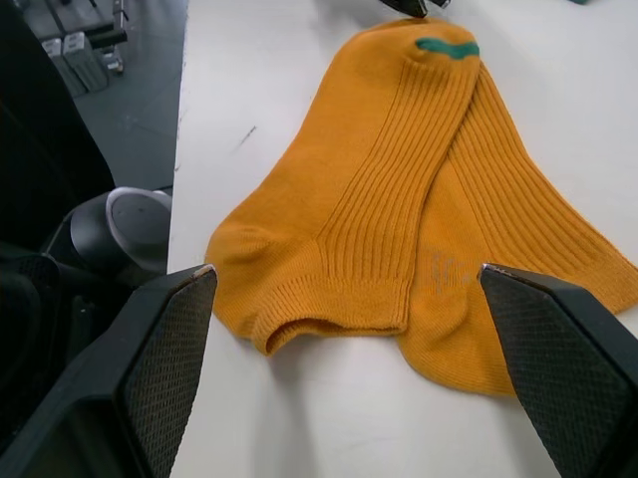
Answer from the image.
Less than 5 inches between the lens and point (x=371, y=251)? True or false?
false
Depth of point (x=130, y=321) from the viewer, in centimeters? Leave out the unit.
6.8
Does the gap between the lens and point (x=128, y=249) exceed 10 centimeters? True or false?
true
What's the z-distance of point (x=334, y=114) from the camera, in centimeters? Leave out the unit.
21.1
